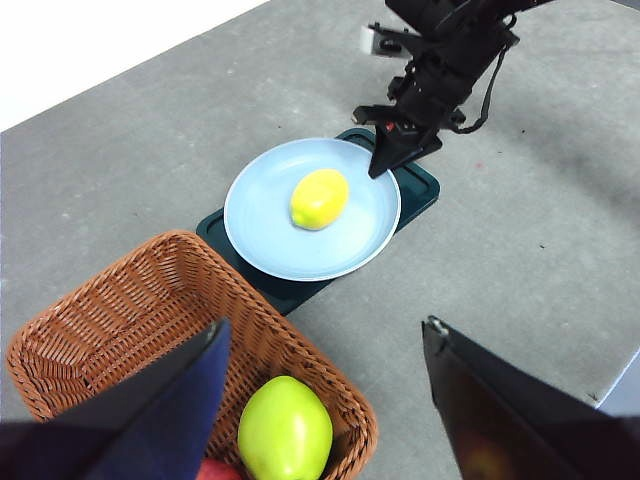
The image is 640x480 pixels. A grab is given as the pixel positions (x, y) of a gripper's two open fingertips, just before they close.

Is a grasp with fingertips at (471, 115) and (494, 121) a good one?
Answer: Yes

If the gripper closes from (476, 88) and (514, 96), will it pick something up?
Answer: No

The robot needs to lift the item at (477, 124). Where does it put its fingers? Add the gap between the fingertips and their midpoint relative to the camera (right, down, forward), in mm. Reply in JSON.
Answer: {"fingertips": [[469, 119], [493, 126]], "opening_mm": 31, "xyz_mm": [203, -156, 602]}

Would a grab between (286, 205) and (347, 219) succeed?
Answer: Yes

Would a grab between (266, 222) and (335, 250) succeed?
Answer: No

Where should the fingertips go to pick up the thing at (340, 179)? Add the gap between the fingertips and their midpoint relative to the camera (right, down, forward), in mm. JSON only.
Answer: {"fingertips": [[285, 196], [358, 211]], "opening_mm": 88, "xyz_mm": [-7, -42, 521]}

